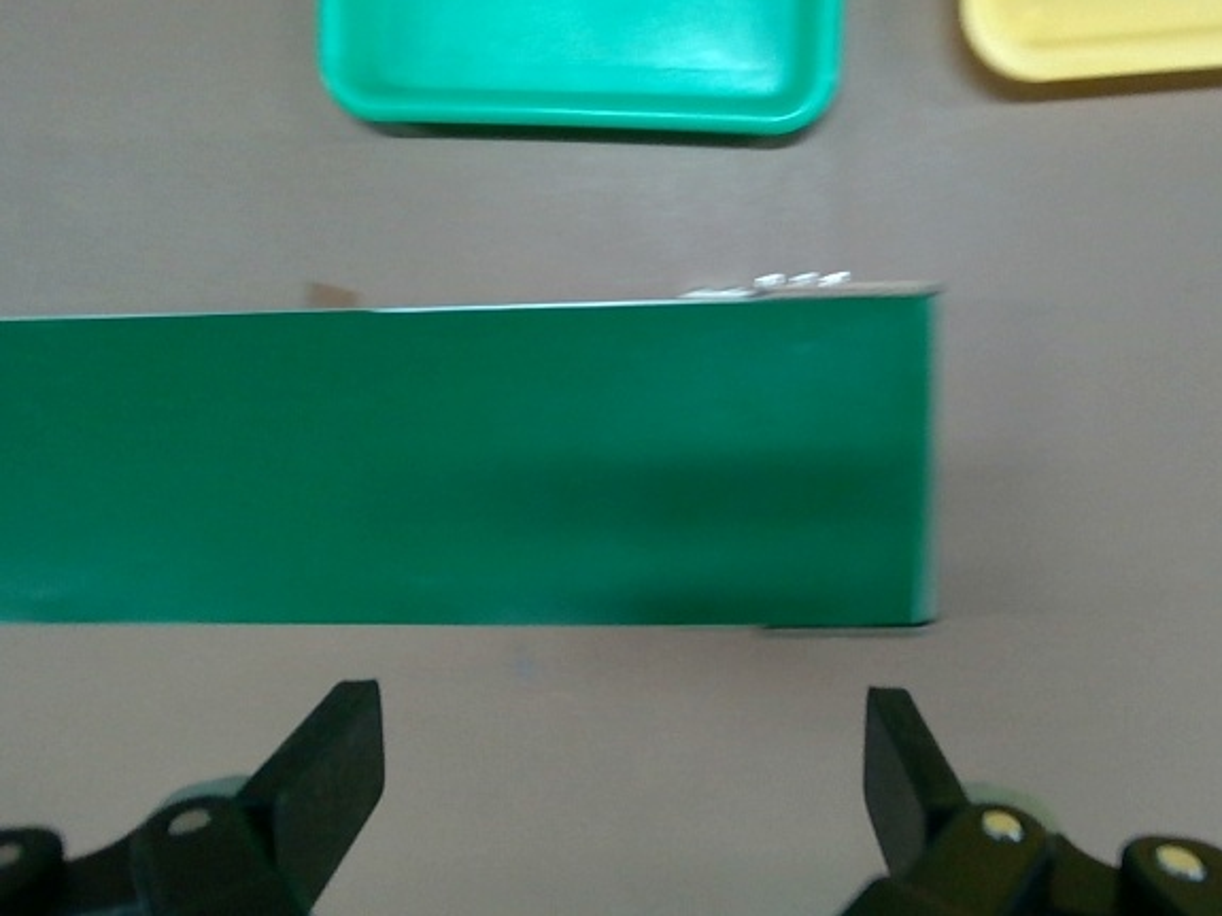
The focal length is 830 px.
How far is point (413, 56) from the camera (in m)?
0.422
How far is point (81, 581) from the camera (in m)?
0.394
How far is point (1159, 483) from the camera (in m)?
0.427
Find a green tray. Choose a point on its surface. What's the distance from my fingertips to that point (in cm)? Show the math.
Where the fingertips would meet: at (631, 708), depth ≈ 16.4 cm
Green tray: at (683, 460), depth ≈ 37.0 cm
Forward = object depth - fingertip depth = 37.0 - 16.4 = 20.6 cm
Right of the fingertips ≈ 1.0 cm
Down from the fingertips ≈ -3.7 cm
Total distance = sqrt(forward^2 + right^2 + down^2) = sqrt(20.6^2 + 1.0^2 + (-3.7)^2) = 21.0 cm
